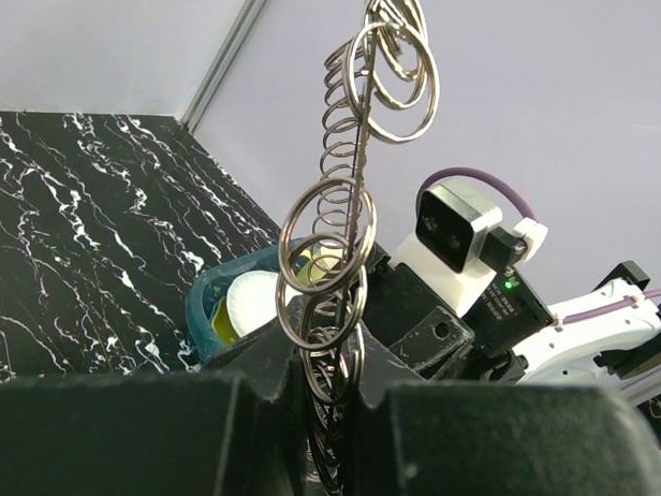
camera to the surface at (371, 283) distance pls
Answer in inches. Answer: 9.7 inches or so.
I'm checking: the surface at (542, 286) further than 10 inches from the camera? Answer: Yep
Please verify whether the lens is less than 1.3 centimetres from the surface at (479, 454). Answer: Nope
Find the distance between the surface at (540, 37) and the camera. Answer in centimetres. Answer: 67.6 centimetres from the camera.
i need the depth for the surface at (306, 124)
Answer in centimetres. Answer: It's 87.6 centimetres away.
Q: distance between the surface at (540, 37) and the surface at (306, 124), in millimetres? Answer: Roughly 447 millimetres in a straight line.
